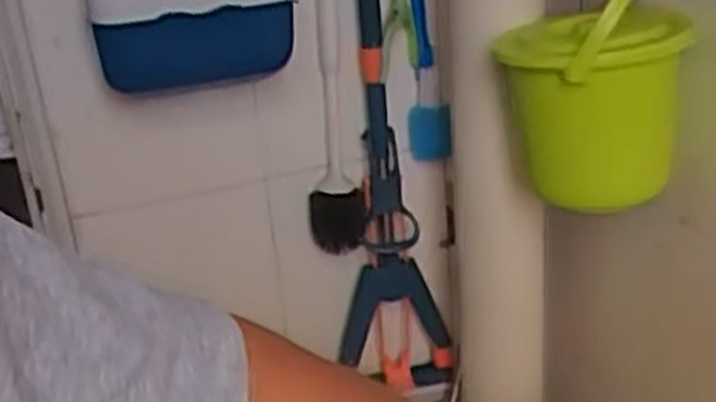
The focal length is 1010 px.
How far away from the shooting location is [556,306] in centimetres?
127.4

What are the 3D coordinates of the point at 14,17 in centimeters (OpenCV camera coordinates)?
(-41.1, -21.9, 122.7)

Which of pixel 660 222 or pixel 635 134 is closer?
pixel 635 134

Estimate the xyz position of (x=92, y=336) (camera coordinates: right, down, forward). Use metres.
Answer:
(-0.081, 0.041, 0.308)

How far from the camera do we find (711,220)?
1053mm

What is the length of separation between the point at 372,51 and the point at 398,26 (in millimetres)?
52

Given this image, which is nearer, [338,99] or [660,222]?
[660,222]

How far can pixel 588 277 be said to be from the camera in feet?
3.971

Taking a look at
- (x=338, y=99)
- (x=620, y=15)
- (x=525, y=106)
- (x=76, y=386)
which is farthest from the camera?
(x=338, y=99)

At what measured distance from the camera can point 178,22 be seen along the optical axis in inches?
43.89

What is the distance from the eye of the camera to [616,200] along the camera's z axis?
1.044m

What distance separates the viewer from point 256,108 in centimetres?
130.8

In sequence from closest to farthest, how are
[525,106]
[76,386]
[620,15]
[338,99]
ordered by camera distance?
[76,386] → [620,15] → [525,106] → [338,99]

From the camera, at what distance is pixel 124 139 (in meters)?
1.287

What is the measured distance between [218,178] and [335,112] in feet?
0.571

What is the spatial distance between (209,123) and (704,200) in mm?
615

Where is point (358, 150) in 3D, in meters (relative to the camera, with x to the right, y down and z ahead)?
(0.001, -0.065, 1.325)

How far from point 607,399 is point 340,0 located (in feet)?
1.966

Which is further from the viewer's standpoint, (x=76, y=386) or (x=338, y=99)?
(x=338, y=99)

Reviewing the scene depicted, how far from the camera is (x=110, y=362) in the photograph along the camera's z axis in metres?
0.307

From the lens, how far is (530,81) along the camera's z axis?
1.012 meters

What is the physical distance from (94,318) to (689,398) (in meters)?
0.976

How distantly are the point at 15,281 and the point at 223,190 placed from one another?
3.324ft
